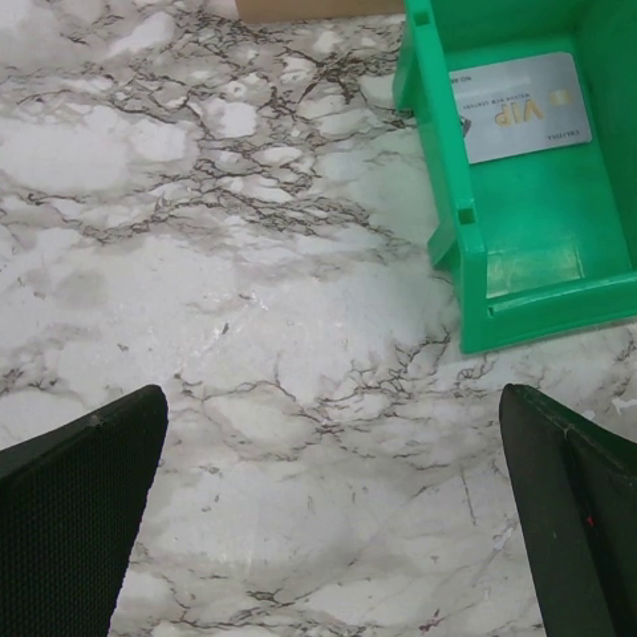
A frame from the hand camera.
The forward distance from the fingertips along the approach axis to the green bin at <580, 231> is 0.160 m.
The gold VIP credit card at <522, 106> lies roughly 0.240 m from the fingertips.
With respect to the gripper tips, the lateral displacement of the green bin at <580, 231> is 0.130 m right.
